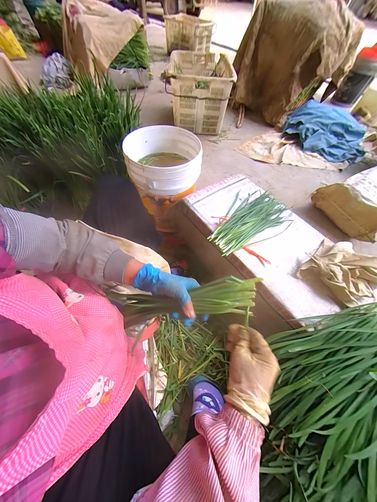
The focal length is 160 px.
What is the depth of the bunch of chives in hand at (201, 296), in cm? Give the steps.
Edges: (107, 297), (261, 279)
Physical size: about 30.9 cm
Size in the image = sqrt((261 - 107)^2 + (297 - 279)^2) = 155 px
Depth = focal length * physical size / size in the image = 160 * 30.9 / 155 = 31.9 cm
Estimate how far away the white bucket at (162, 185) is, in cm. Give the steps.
Edges: (162, 125), (162, 231)
Physical size: about 43.4 cm
Size in the image = 231 - 125 = 106 px
Depth = focal length * physical size / size in the image = 160 * 43.4 / 106 = 65.5 cm
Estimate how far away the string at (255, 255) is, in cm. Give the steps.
Edges: (242, 247), (269, 264)
Physical size: about 10.2 cm
Size in the image = sqrt((269 - 242)^2 + (264 - 247)^2) = 32 px
Depth = focal length * physical size / size in the image = 160 * 10.2 / 32 = 51.0 cm
